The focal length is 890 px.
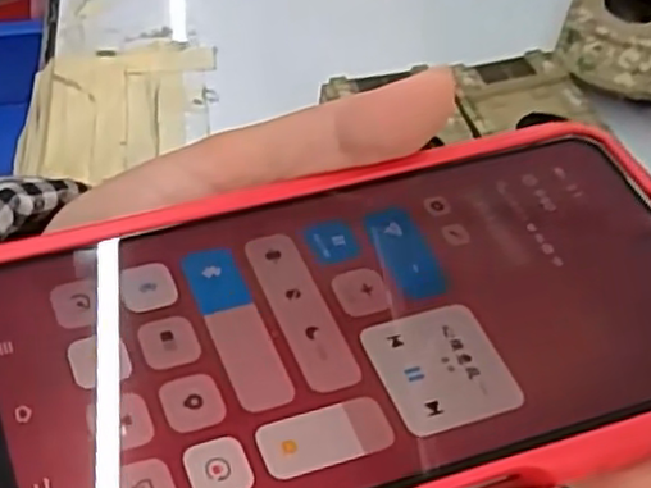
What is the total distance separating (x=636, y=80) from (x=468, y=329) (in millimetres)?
245

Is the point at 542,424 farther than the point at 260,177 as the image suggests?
No

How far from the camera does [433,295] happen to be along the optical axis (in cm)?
19.4

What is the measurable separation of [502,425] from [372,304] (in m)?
0.035

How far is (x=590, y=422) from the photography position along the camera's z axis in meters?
0.178

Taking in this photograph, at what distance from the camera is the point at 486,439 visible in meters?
0.172

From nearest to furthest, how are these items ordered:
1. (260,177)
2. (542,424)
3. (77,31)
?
(542,424) < (260,177) < (77,31)

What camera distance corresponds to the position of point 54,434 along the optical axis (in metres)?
0.157

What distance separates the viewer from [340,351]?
0.591 ft

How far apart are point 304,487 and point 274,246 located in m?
0.056

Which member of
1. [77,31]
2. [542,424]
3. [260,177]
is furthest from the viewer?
[77,31]

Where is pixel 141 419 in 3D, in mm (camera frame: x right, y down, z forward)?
(-34, 33, 162)

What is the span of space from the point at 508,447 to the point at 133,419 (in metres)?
0.070

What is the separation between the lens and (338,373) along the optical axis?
0.176 m

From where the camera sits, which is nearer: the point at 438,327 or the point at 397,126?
the point at 438,327

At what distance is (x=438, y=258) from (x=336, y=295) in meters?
0.027

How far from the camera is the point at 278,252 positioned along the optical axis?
0.194 meters

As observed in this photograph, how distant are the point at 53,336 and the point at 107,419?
22 mm

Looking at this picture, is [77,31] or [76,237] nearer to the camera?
[76,237]

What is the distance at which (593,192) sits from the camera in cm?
22.2

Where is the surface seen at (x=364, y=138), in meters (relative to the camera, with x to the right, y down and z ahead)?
(0.008, -0.024, 0.208)

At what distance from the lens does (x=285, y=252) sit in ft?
0.636

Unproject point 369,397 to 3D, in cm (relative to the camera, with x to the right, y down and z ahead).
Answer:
(0.8, 3.0, 17.4)
